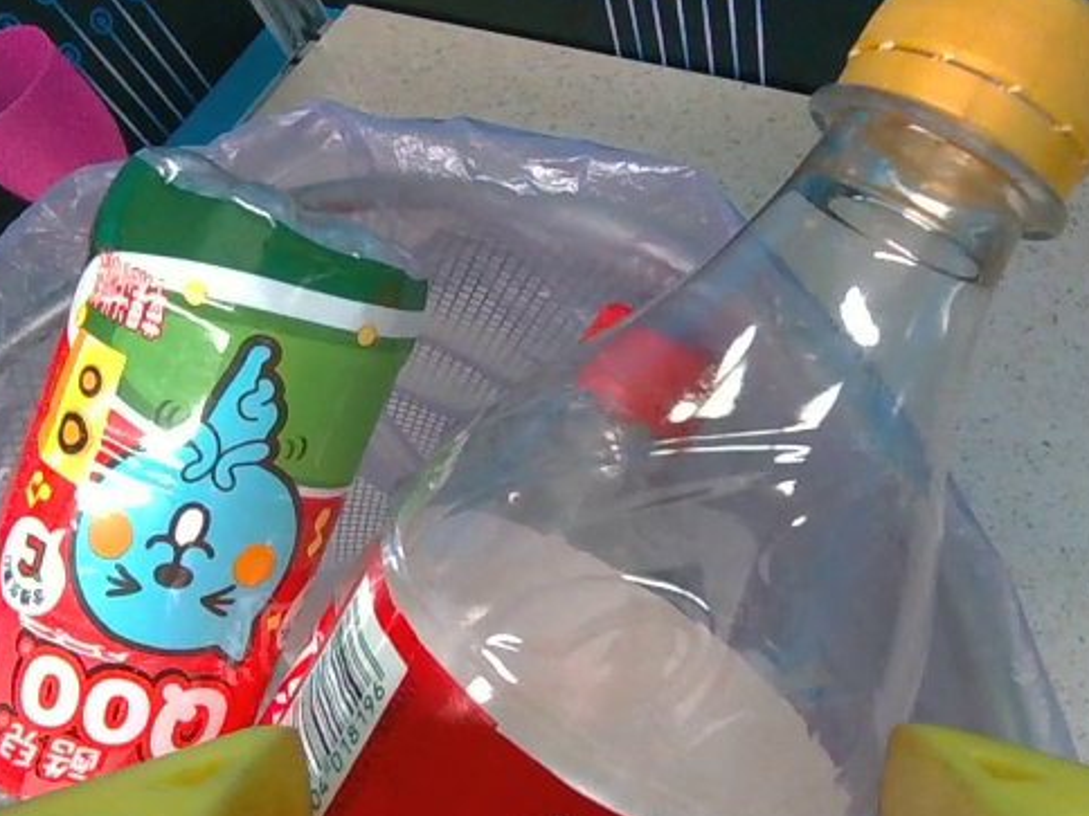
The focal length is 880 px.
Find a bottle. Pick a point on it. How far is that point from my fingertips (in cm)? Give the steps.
Where the fingertips would meet: at (594, 772), depth ≈ 9.3 cm
Bottle: at (241, 329), depth ≈ 15.0 cm
Forward = object depth - fingertip depth = 15.0 - 9.3 = 5.7 cm
Right of the fingertips ≈ -5.9 cm
Down from the fingertips ≈ -5.4 cm
Distance = √(forward² + right² + down²) = √(5.7² + (-5.9)² + (-5.4)²) = 9.8 cm
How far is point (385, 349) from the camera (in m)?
0.167
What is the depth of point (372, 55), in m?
0.686
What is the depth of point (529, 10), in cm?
62.9
